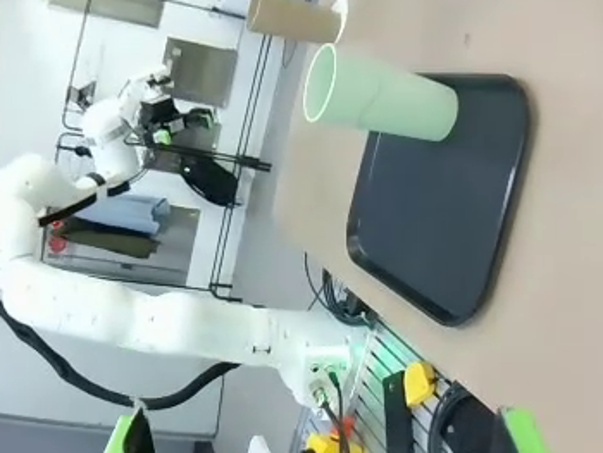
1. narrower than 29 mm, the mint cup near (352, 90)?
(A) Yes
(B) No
(B)
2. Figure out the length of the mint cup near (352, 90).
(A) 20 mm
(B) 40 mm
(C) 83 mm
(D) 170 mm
(D)
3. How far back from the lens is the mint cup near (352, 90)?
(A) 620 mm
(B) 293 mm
(A)
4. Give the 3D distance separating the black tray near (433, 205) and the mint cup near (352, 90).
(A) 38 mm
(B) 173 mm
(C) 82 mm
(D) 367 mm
(B)
